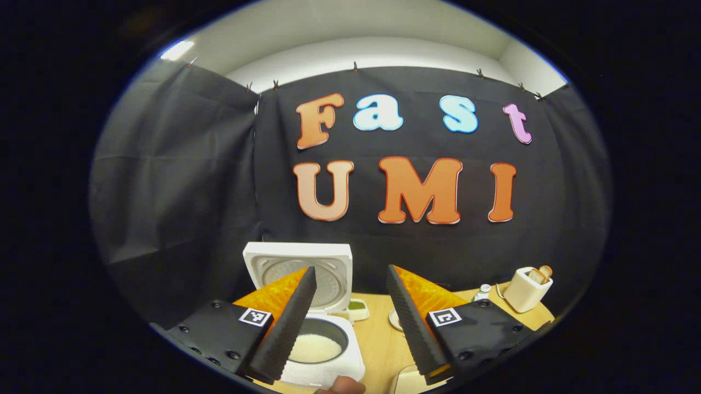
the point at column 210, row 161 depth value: 62.6 cm
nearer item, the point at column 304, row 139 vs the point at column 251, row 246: the point at column 251, row 246
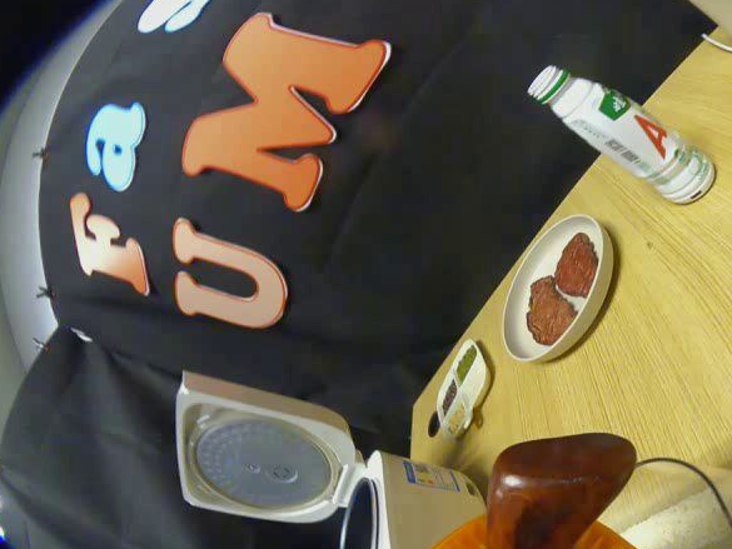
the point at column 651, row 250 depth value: 32.6 cm
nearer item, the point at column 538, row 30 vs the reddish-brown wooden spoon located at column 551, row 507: the reddish-brown wooden spoon located at column 551, row 507
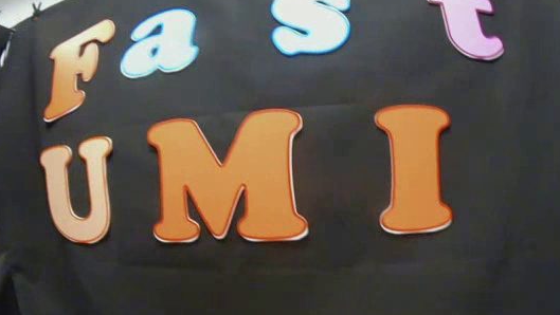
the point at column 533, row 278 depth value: 61.0 cm
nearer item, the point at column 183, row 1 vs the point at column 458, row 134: the point at column 458, row 134
